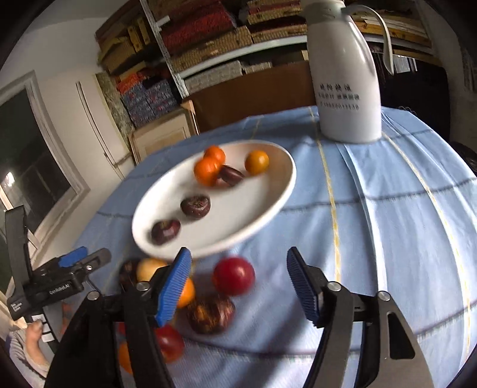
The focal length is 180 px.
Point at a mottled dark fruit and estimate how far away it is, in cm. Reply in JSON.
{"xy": [210, 312], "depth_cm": 13.4}
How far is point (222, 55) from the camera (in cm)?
83.8
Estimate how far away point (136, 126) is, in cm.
134.5
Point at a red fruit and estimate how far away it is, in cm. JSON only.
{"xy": [233, 276], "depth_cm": 14.4}
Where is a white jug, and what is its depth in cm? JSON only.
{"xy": [346, 84], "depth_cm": 21.9}
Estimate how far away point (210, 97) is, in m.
1.041
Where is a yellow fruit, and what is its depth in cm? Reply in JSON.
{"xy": [149, 266], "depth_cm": 17.8}
